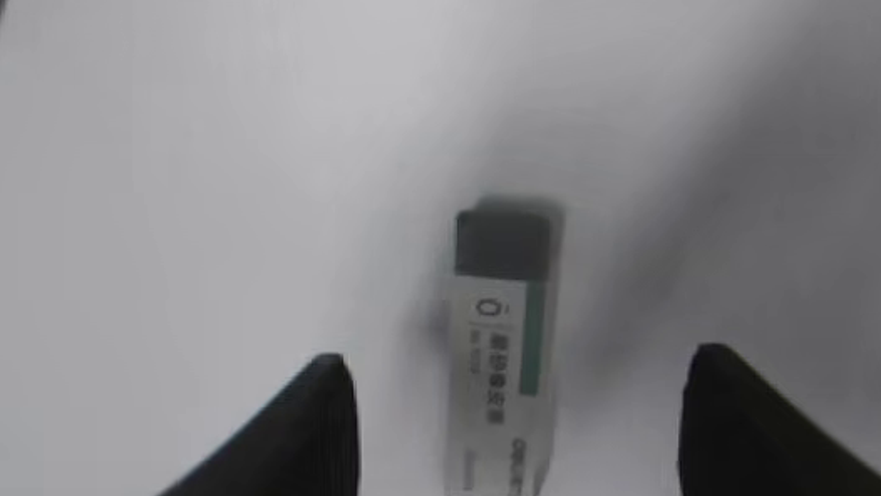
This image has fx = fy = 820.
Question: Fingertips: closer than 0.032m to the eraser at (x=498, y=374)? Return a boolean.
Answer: True

